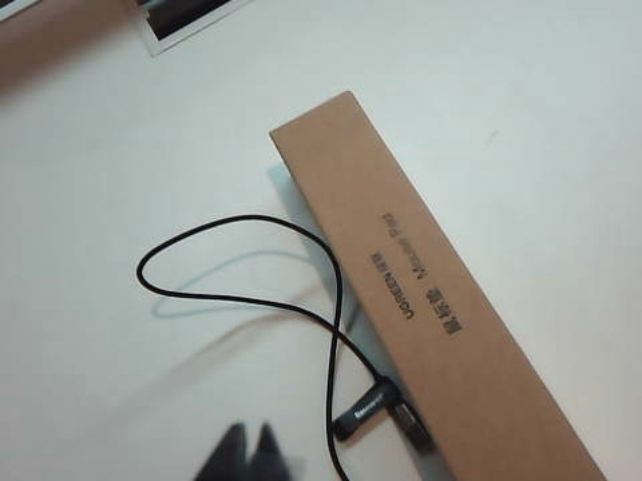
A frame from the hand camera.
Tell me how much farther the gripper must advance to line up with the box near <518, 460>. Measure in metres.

0.143

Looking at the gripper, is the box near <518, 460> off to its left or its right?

right

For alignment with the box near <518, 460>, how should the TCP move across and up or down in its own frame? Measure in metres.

0.112 to the right and 0.182 down

